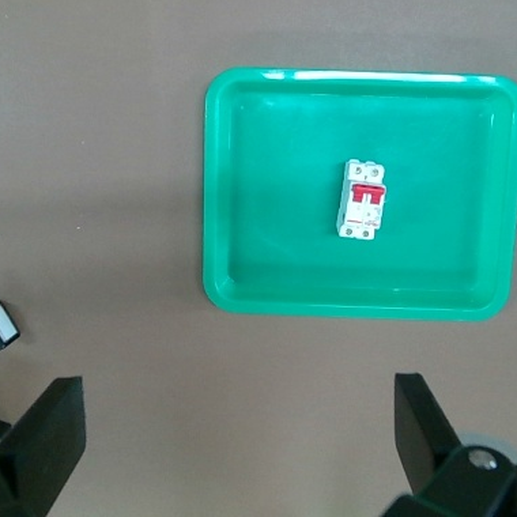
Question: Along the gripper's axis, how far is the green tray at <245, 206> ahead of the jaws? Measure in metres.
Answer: 0.428 m.

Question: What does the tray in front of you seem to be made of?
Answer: Glossy plastic

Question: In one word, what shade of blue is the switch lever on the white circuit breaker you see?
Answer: Red

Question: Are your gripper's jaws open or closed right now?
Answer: The gripper's jaws are open, with a wide gap between them.

